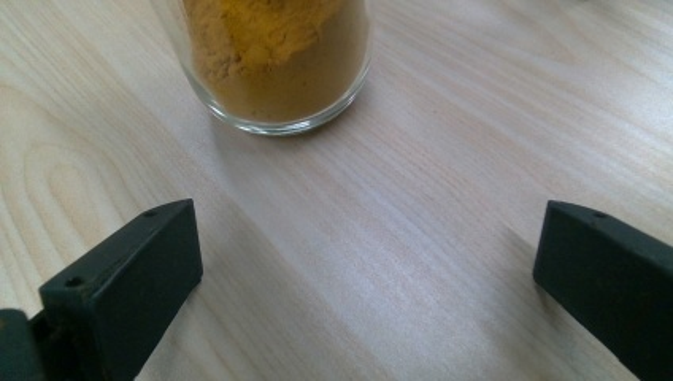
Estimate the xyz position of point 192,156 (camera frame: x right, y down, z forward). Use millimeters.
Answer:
(-61, -15, 148)

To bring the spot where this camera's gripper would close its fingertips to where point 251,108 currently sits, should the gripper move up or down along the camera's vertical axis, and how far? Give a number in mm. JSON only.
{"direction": "up", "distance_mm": 39}

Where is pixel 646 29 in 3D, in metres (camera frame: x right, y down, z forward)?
(0.167, -0.086, 0.185)

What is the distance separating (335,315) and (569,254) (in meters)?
0.074

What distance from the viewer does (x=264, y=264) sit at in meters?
0.127

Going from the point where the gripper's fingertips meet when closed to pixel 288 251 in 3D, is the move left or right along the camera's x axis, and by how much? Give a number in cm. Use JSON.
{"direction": "left", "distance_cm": 2.7}

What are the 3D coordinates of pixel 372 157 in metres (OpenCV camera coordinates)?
(0.015, -0.014, 0.145)

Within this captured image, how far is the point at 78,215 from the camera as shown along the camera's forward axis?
0.138 metres

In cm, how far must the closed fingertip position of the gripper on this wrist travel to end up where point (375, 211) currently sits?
2.5

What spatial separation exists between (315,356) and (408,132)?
3.77 inches

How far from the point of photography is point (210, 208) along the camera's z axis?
0.137 metres

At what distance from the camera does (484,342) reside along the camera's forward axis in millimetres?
117

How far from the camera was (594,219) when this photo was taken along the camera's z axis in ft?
0.258

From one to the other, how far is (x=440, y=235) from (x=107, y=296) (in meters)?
0.108

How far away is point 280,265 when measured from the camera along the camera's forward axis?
0.417 ft

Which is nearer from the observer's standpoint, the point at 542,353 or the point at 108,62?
the point at 542,353

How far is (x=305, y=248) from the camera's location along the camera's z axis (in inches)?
5.12

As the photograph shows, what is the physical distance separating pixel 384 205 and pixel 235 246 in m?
0.060

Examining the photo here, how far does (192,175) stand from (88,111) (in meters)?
0.064

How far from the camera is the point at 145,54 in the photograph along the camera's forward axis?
174 mm

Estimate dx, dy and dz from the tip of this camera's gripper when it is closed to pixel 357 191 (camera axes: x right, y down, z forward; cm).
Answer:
(0.0, -0.6, 2.9)

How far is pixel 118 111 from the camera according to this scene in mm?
160

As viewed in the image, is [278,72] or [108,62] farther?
[108,62]

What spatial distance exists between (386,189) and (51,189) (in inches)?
5.49

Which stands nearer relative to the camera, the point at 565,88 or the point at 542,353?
the point at 542,353
